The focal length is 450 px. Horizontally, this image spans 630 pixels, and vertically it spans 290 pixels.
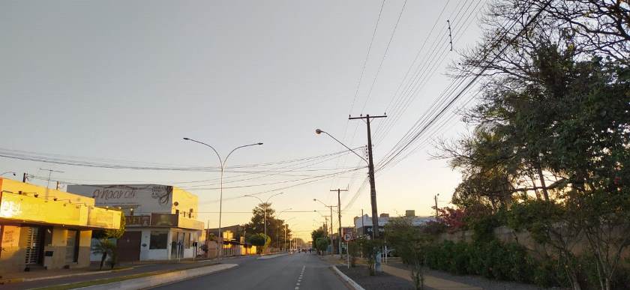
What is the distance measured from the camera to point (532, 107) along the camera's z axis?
11.4 metres

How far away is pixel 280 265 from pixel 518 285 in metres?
27.8

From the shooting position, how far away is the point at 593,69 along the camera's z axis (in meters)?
9.86

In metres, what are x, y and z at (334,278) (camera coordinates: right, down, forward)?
(1.11, 7.74, 26.03)

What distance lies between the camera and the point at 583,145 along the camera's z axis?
9305 mm

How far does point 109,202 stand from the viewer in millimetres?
62344

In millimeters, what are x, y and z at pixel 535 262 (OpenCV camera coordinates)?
(7853, 4187, 15961)

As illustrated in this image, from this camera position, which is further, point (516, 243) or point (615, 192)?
point (516, 243)

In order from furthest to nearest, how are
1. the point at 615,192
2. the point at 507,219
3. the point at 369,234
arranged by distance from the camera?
the point at 369,234, the point at 507,219, the point at 615,192

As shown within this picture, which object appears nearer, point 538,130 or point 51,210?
point 538,130

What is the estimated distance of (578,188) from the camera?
9961mm

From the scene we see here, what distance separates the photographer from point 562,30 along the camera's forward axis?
38.3ft

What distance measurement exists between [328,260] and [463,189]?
141 ft

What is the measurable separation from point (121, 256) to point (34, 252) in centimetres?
2409

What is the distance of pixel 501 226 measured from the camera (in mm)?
21125

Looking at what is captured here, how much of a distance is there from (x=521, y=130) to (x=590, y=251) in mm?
4536

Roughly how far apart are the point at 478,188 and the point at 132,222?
4598 centimetres

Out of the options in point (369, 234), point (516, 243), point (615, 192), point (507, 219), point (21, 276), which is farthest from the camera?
point (369, 234)

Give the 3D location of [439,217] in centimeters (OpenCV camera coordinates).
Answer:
(1013, 594, 3662)

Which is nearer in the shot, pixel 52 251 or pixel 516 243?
pixel 516 243

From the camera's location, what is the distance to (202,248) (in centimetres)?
7625

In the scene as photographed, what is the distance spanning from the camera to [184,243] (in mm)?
61312

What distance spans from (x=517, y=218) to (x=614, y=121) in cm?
277
